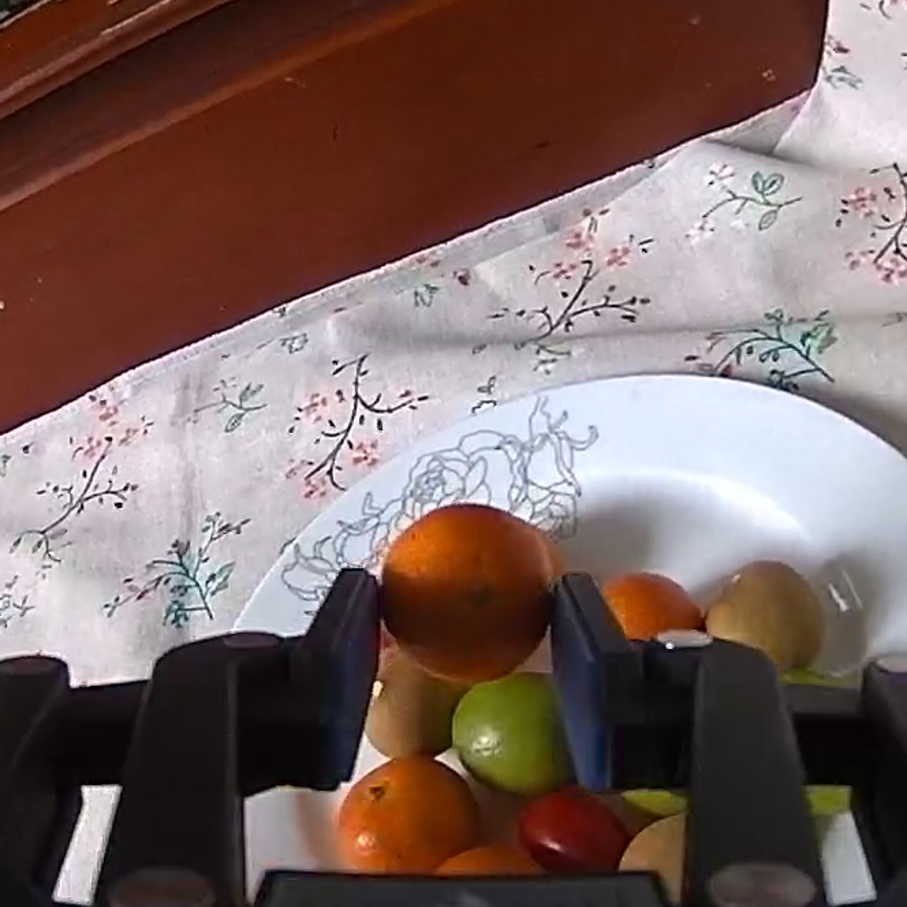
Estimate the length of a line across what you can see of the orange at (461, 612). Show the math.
True size ≈ 2.5 cm
Opposite edges: (448, 679), (482, 506)
Size in the image = √((482 − 448)² + (679 − 506)²) = 176 px
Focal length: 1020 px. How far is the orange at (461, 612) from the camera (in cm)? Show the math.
Depth = focal length × true size ÷ size in the image = 1020 × 2.5 ÷ 176 = 14.5 cm
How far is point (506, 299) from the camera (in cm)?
36.3
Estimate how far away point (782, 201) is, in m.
0.33
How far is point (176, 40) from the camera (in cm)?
31.7
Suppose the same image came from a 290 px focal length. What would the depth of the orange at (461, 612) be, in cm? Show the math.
Depth = focal length × true size ÷ size in the image = 290 × 2.5 ÷ 176 = 4.1 cm
